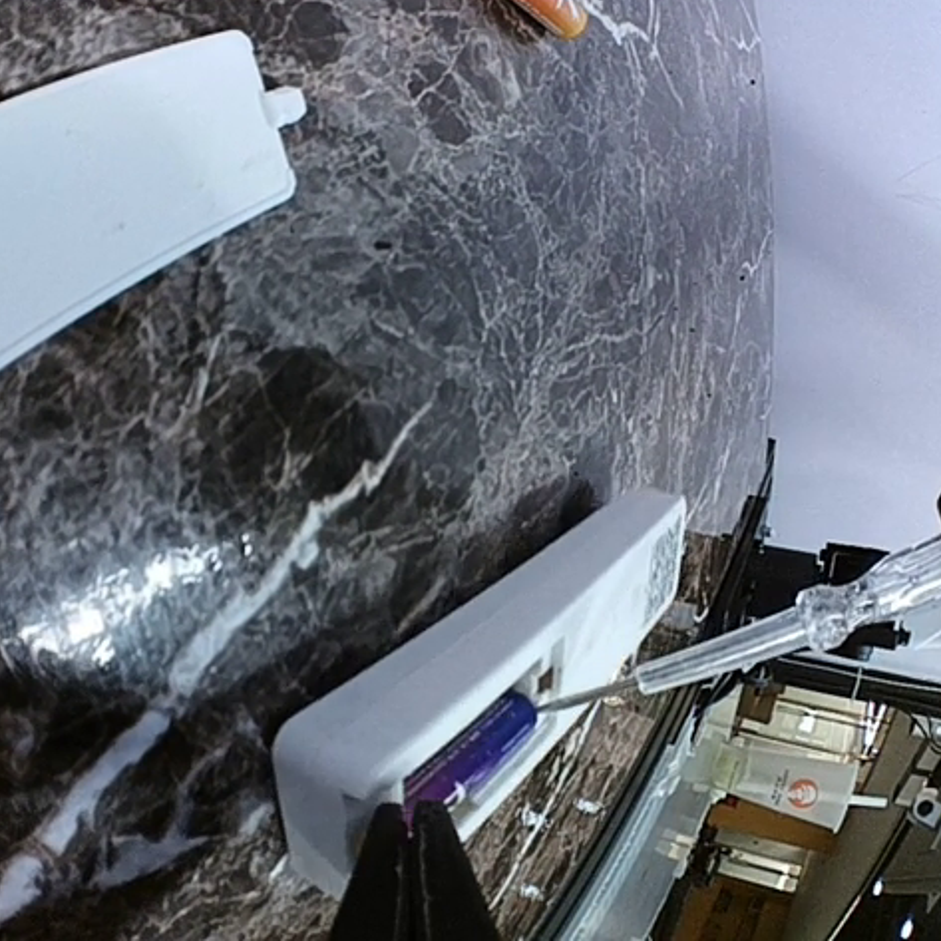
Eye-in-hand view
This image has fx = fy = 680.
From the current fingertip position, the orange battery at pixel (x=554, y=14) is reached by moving 3.2 cm right, 12.7 cm up and 9.3 cm forward.
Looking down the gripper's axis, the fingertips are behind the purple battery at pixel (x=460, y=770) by 1.5 cm.
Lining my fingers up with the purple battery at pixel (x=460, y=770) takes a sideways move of 0.8 cm right.
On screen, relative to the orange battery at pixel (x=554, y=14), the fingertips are lower.
